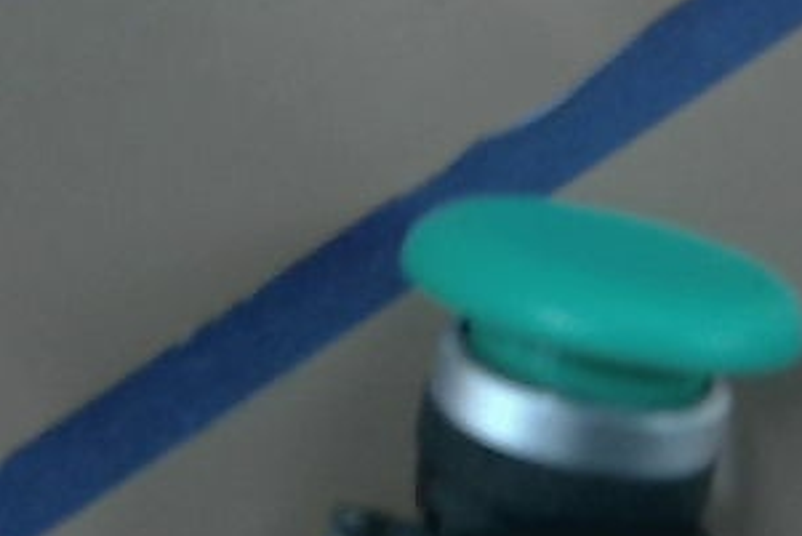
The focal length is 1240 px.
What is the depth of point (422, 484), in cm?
12.0
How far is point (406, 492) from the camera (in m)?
0.143
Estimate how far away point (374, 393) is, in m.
0.140
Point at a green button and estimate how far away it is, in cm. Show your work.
Pixel: (587, 302)
Opposite edges: (404, 256), (800, 355)
Size in pixels = √((800 - 404)² + (355 - 256)²) = 408 px
Physical size ≈ 3.7 cm
Distance = focal length · physical size / size in pixels = 1240 · 3.7 / 408 = 11.2 cm
